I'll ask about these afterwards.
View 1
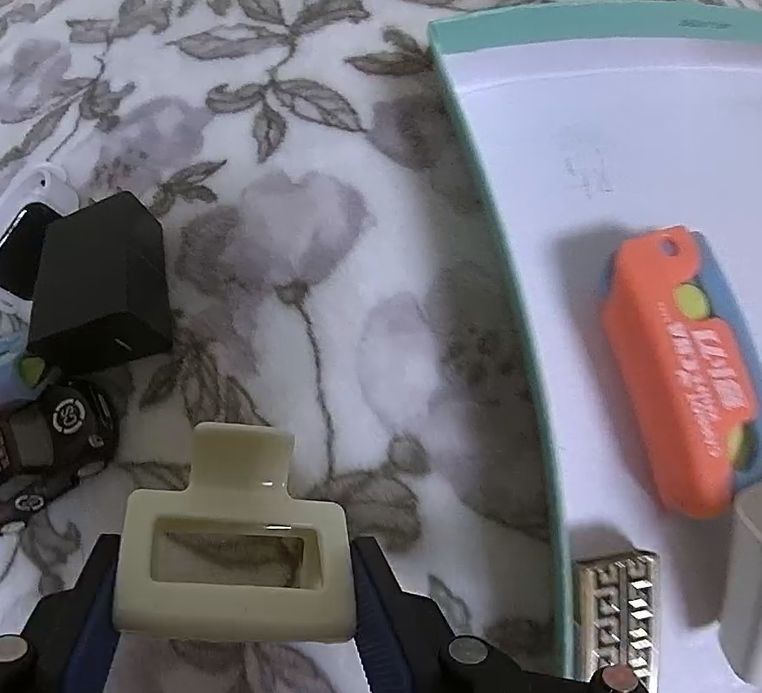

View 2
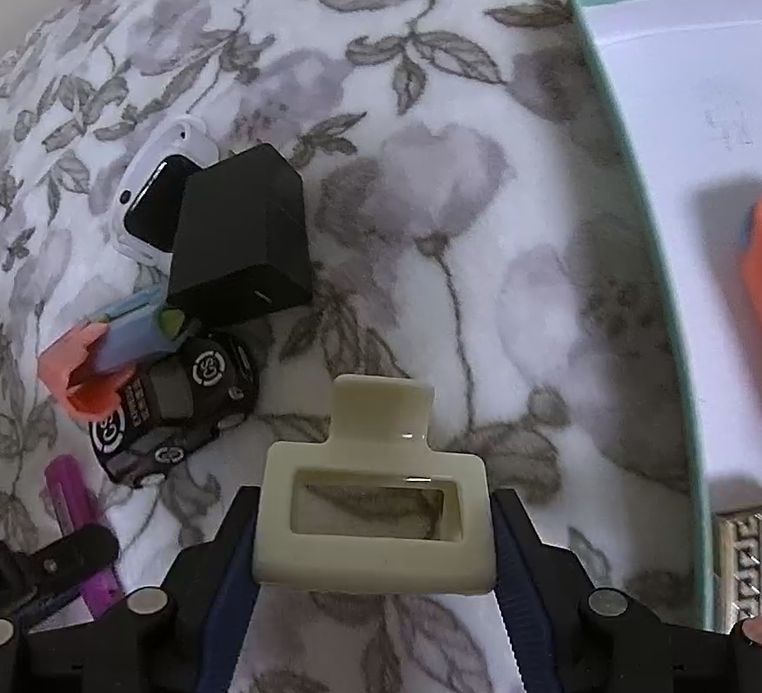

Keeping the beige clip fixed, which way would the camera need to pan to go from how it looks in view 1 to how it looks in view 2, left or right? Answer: left
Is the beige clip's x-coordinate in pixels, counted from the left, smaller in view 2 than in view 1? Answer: no
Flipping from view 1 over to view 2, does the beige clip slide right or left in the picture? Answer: right
